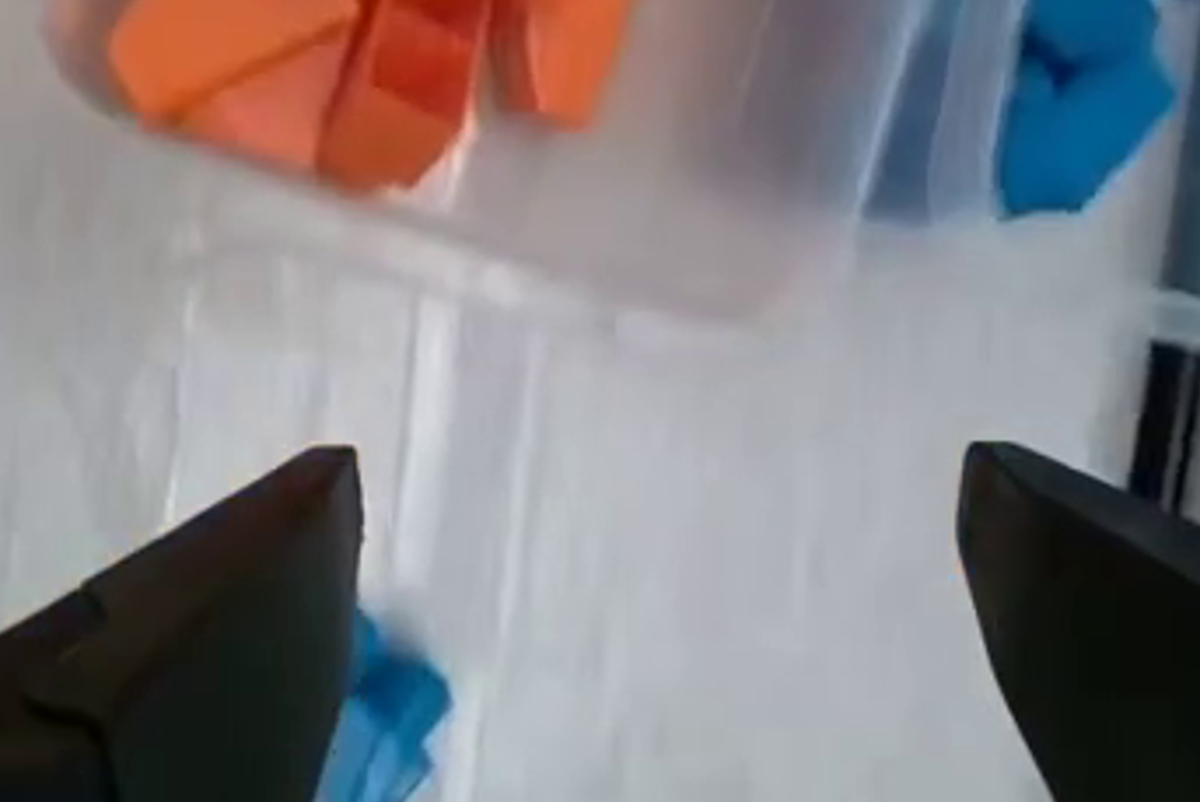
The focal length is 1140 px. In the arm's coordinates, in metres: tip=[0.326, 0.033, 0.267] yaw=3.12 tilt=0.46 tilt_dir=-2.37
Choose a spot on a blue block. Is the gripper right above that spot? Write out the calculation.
Blue block: at (1082, 124)
Spot straight below the gripper: (306, 347)
Gap right in the image ≈ 0.254 m
Gap up in the image ≈ 0.076 m
Image right, in the arm's axes = (cos(yaw), sin(yaw)) = (cos(3.12), sin(3.12)) = (-1.000, 0.022)
Image up, in the arm's axes = (-sin(yaw), cos(yaw)) = (-0.022, -1.000)
Move = gap right × image right + gap up × image up = 0.254 × (-1.000, 0.022) + 0.076 × (-0.022, -1.000) = (-0.256, -0.070) m
Target = tip + move = (0.326, 0.033) + (-0.256, -0.070) = (0.070, -0.037) m
Length of the move = √((-0.256)² + (-0.070)²) = 0.265 m
Lined up (within 0.02 m)? 0.265 ≥ 0.02, so no
